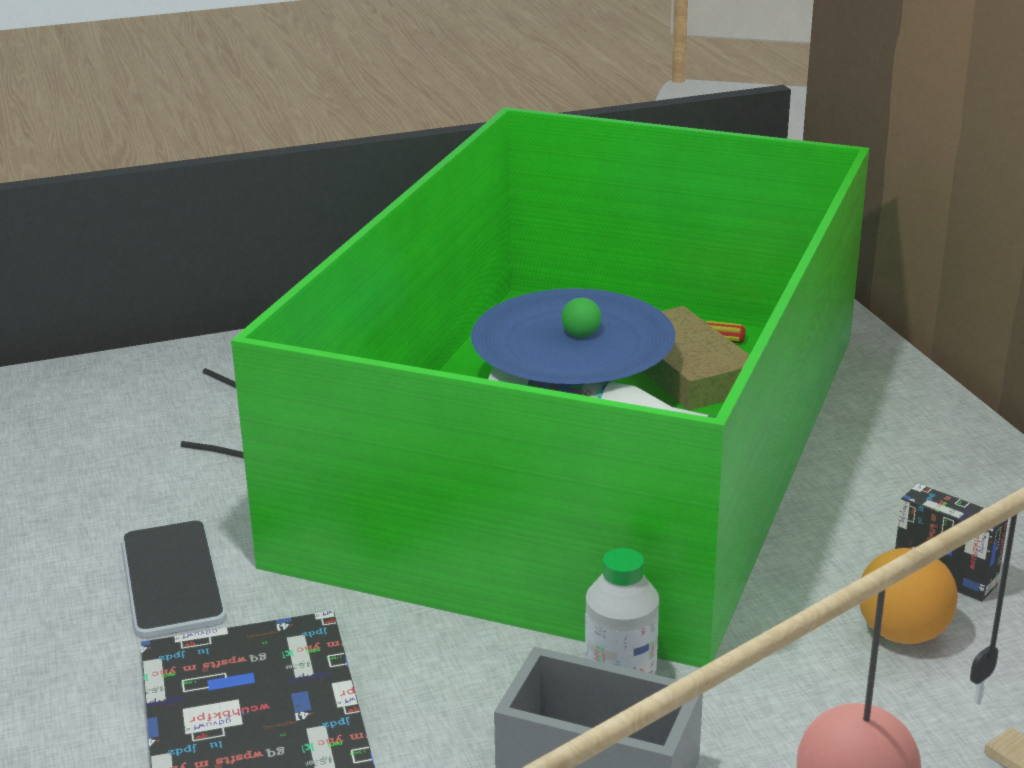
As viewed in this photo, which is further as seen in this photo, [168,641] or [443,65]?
[443,65]

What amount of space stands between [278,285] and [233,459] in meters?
0.333

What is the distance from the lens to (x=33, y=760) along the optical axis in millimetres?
1155

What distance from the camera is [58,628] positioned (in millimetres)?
1293

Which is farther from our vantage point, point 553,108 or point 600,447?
point 553,108

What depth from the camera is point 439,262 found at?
1.622 metres

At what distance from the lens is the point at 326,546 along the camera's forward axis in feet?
4.335

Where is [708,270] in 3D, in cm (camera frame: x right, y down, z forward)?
(21.6, -12.4, 174.0)

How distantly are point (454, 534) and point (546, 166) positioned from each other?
61.3cm

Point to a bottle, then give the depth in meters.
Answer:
[622, 614], 1.166 meters

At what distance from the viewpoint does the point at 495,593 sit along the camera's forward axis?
1278 millimetres

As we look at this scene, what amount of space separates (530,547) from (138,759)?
0.333 m

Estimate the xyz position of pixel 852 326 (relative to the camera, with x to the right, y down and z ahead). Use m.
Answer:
(0.376, -0.064, 1.754)

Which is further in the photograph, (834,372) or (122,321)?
(122,321)

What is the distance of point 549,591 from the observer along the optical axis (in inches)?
49.49

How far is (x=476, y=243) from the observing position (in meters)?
1.713

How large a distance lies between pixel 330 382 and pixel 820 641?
0.440 meters

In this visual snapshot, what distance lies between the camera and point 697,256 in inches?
68.40

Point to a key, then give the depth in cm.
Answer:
(982,670), 91.3 cm
